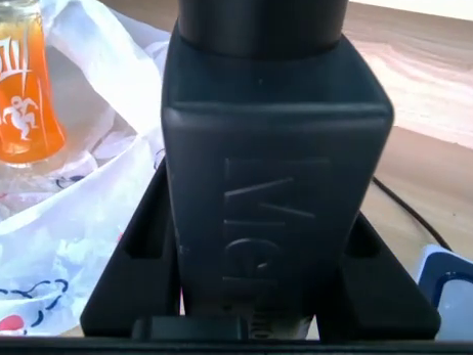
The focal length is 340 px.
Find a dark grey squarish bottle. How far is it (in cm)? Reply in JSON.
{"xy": [277, 111], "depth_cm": 4.8}
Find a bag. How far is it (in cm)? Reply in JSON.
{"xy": [5, 237], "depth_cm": 20.9}
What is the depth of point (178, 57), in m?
0.06
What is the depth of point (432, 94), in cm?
42.5
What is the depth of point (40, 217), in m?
0.21
